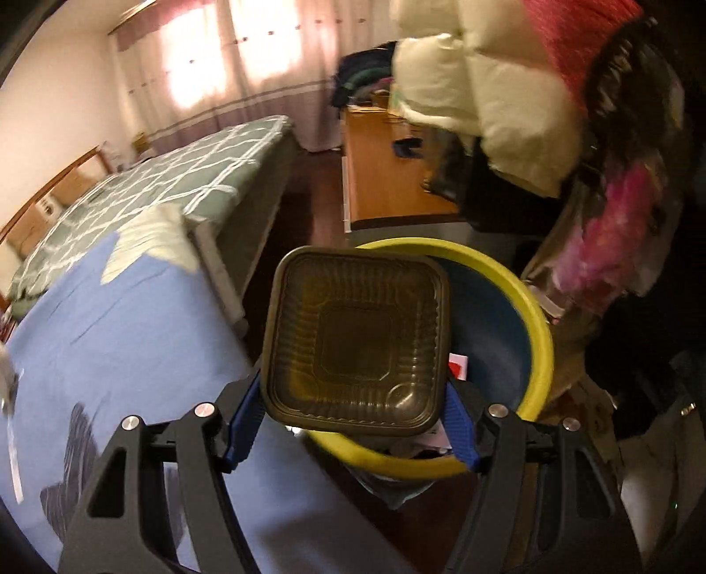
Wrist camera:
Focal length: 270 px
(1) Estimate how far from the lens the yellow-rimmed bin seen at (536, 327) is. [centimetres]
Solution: 19.6cm.
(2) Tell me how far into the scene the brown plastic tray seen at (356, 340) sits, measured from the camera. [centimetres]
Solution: The depth is 10.0cm.
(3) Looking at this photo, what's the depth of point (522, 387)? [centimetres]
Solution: The camera is 18.9cm from point (522, 387).
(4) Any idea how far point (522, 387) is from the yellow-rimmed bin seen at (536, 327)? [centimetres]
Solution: My estimate is 5.4cm.
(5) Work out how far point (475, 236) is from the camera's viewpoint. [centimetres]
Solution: Roughly 57.2cm from the viewpoint.
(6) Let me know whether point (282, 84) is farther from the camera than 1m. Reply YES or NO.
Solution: YES.
